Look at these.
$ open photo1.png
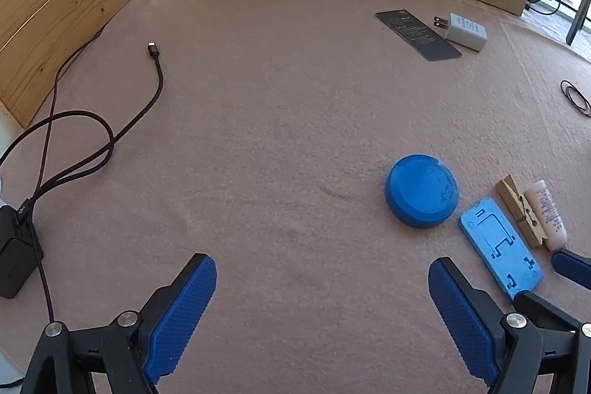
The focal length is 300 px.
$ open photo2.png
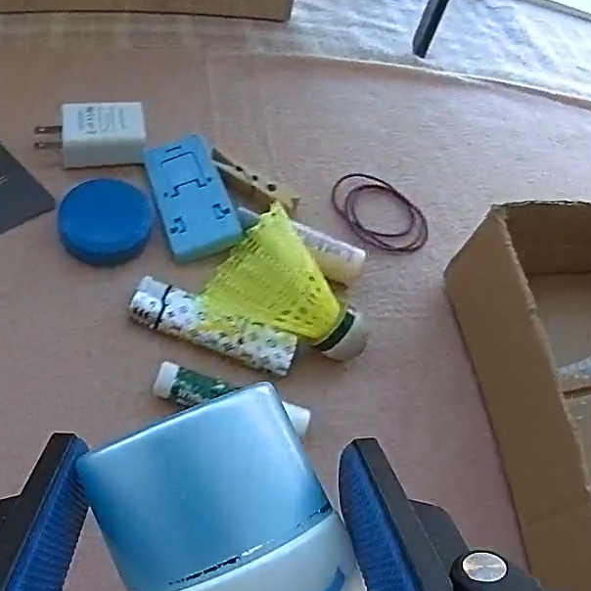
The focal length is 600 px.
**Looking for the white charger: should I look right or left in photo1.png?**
right

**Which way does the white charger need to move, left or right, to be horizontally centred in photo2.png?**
right

